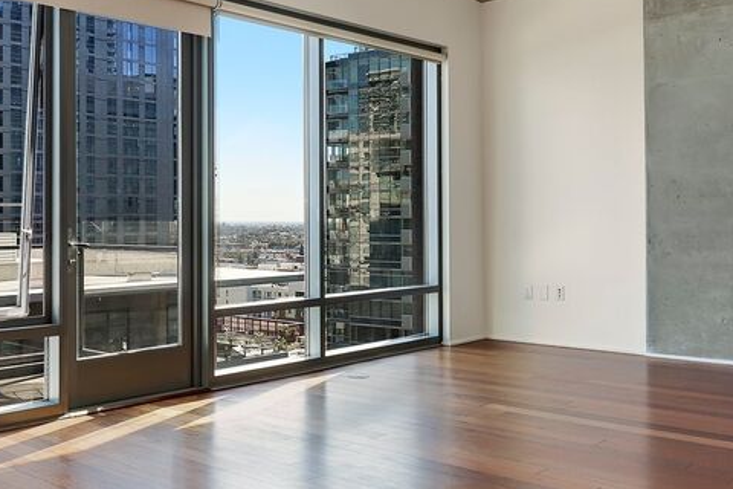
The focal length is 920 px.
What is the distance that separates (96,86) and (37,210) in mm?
774

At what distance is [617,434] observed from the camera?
192 inches

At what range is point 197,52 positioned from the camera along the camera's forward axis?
17.9ft

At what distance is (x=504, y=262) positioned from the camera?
8.06 metres

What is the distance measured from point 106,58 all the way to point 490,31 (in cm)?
408

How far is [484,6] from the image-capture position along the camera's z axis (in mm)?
8081

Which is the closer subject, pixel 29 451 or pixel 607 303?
pixel 29 451

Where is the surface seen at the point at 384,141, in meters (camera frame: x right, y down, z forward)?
(0.12, -0.81, 7.31)

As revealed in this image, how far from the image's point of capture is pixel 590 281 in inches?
301

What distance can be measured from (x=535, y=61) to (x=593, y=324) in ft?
7.03

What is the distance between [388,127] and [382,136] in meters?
0.12

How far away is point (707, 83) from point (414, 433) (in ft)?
12.3

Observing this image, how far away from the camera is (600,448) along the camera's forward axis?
4.59 metres

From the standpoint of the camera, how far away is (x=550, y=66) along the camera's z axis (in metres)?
7.77

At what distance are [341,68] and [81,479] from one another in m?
3.95

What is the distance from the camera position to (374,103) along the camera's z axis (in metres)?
7.18

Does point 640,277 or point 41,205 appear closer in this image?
point 41,205

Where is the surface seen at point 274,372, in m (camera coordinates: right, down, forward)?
(-0.62, 0.83, 6.12)

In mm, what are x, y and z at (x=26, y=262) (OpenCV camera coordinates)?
(-1763, 100, 4595)

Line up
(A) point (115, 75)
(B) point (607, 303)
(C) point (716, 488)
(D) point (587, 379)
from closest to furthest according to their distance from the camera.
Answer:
(C) point (716, 488) < (A) point (115, 75) < (D) point (587, 379) < (B) point (607, 303)

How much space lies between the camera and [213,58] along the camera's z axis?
550cm

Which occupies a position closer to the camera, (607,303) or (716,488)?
(716,488)

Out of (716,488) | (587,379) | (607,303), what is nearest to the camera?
(716,488)
